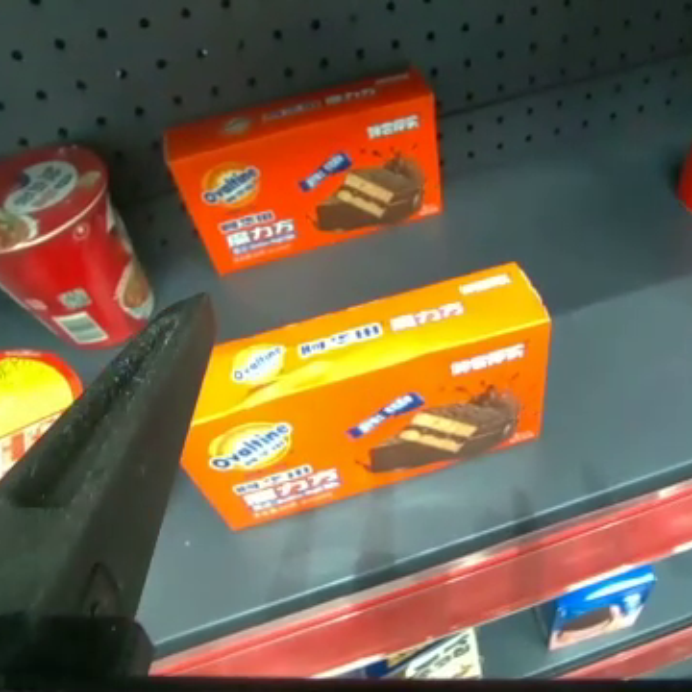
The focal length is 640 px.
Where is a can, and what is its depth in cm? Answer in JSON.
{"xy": [31, 223], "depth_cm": 34.7}
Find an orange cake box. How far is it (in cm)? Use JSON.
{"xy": [368, 395], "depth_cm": 27.8}
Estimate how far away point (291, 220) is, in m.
0.447
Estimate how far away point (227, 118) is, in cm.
40.8
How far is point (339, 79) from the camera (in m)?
0.427
